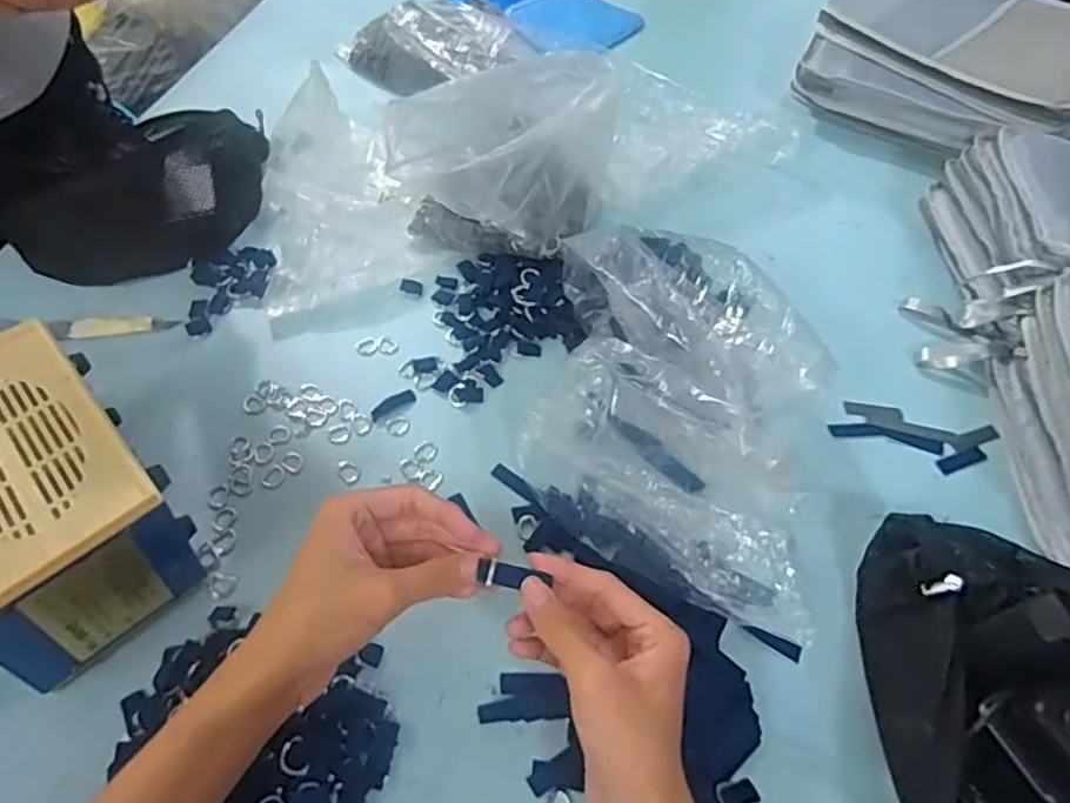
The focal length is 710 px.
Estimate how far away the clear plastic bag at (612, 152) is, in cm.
64.0
